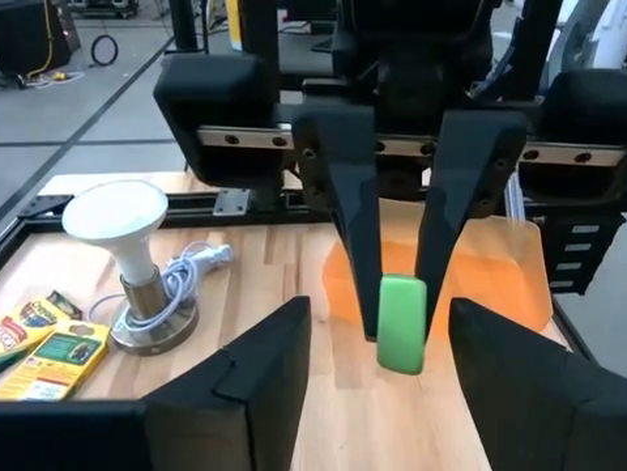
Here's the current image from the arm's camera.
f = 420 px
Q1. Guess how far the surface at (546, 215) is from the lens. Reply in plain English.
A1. From the viewpoint of this photo, the surface at (546, 215) is 0.669 meters away.

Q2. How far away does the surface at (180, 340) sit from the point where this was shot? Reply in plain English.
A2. The depth at the surface at (180, 340) is 0.490 meters.

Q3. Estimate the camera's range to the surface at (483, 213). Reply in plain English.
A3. The z-distance from the camera to the surface at (483, 213) is 0.172 meters.

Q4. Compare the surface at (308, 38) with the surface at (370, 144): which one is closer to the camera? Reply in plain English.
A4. Checking the surface at (308, 38) against the surface at (370, 144), the one with less depth is the surface at (370, 144).

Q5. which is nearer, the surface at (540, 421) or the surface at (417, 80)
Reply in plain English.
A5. Comparing how far the surface at (540, 421) and the surface at (417, 80) are from the camera, the nearer is the surface at (540, 421).

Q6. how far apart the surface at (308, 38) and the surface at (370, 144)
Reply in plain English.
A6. Measured in 3D, the distance from the surface at (308, 38) to the surface at (370, 144) is 1.009 meters.

